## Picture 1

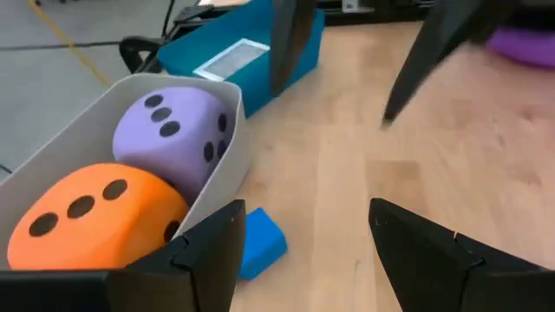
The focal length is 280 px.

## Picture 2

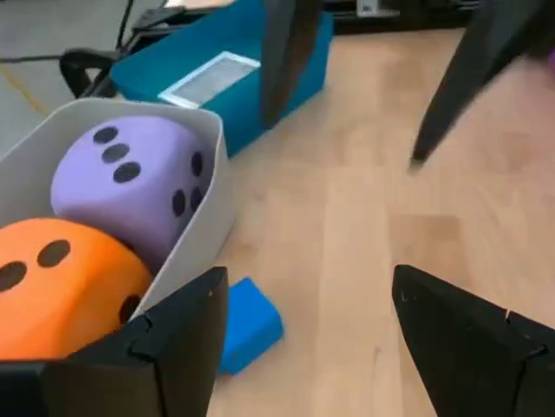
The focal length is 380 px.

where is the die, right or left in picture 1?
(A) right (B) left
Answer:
(B)
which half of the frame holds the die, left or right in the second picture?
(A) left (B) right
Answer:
(A)
